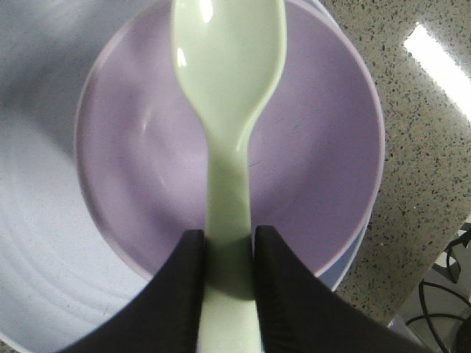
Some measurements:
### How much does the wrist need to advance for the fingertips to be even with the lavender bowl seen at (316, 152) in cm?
7.1

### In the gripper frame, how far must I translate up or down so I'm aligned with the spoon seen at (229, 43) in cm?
6.4 up

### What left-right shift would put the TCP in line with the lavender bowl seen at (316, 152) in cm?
4.7 to the right

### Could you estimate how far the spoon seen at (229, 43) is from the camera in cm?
12.2

